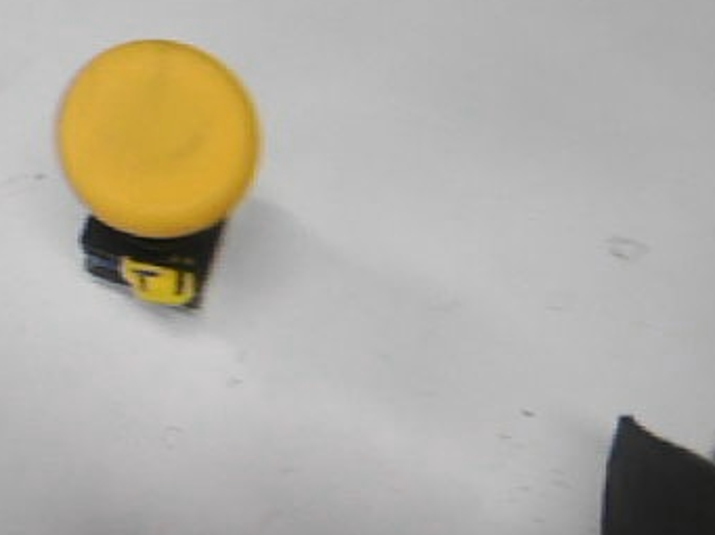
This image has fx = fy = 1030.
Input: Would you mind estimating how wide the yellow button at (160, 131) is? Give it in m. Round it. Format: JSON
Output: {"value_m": 0.04}
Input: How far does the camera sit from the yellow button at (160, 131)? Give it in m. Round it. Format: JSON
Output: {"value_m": 0.19}
